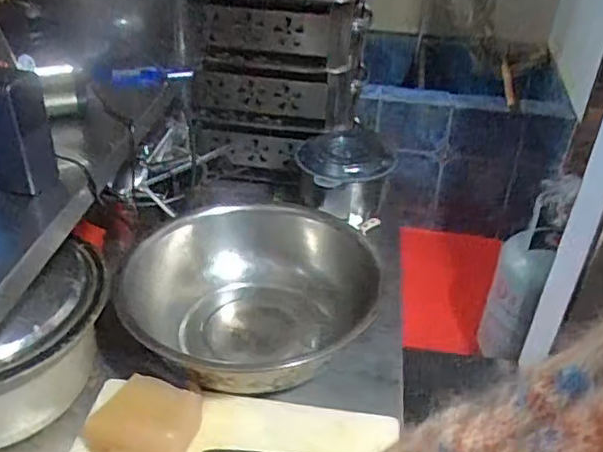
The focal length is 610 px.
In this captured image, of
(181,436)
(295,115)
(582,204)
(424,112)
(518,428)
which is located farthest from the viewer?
(424,112)

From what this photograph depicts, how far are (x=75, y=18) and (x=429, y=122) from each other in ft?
5.381

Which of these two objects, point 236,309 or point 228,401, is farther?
point 236,309

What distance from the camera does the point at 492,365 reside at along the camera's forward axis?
1.836 meters

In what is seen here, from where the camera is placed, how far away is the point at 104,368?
33.17 inches

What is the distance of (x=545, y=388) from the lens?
322mm

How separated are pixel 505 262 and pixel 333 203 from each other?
3.191 ft

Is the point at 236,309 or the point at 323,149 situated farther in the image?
the point at 323,149

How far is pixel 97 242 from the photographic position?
39.98 inches

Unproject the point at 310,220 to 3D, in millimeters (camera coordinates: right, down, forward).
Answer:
(14, -9, 982)

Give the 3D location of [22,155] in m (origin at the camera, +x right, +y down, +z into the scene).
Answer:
(-0.301, -0.076, 0.643)

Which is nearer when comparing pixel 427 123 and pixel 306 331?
pixel 306 331

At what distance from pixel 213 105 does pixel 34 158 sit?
23.16 inches

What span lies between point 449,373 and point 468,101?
1150 mm

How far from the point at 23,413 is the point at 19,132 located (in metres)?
0.354

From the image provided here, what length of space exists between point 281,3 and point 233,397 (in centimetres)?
66.0

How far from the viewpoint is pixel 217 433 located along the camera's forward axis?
73.8 centimetres

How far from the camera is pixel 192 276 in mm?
974

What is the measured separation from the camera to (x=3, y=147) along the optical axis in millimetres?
639

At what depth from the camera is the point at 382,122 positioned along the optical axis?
2362 mm

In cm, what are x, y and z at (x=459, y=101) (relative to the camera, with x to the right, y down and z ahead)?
(63.7, -50.3, 247.5)

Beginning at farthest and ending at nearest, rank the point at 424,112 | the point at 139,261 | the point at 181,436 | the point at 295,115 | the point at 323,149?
the point at 424,112
the point at 295,115
the point at 323,149
the point at 139,261
the point at 181,436

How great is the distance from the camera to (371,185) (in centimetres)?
105.7
